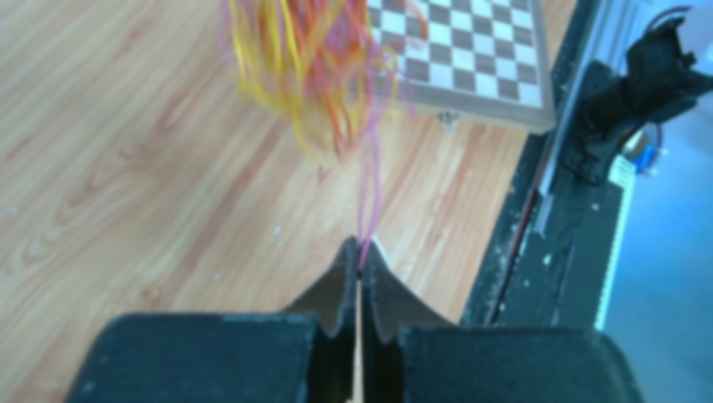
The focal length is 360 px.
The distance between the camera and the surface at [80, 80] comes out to 347 mm.
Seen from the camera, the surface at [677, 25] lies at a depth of 371 mm.
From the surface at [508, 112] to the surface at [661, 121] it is 176 mm.
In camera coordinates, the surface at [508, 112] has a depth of 447 mm.
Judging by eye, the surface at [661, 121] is 425 mm from the camera.
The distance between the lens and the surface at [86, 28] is 361 mm.
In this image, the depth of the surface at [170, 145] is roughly 353 mm.
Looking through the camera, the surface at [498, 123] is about 457 mm away.
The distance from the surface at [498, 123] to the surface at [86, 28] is 465 mm.
